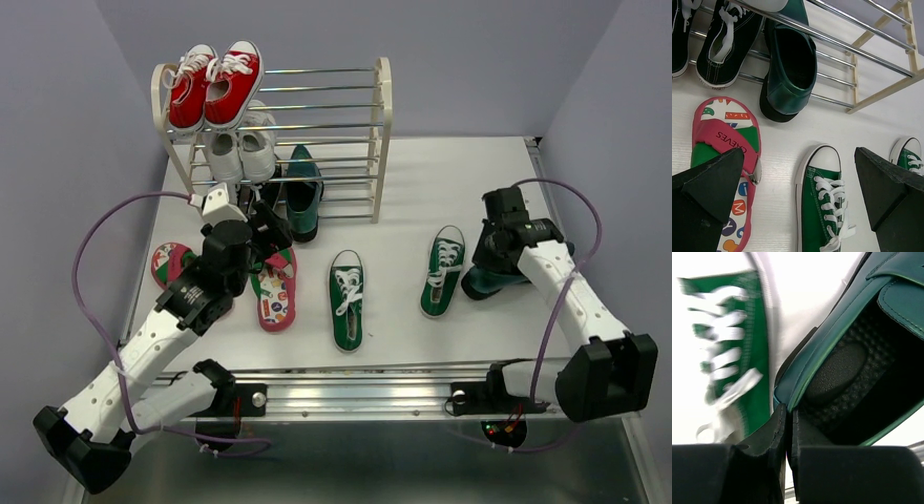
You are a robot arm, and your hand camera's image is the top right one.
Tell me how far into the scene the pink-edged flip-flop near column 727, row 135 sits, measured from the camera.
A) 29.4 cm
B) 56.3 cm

A)

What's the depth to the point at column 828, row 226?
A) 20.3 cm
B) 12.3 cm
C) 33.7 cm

C)

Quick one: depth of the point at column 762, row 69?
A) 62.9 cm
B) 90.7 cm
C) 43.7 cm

C)

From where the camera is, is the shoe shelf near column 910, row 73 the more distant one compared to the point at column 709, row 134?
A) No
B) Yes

B)

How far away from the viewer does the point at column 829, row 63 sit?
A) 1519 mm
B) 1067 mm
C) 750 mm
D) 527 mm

D)

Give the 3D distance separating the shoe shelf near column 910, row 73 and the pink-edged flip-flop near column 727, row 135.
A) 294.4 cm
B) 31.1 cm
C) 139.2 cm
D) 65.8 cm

B)

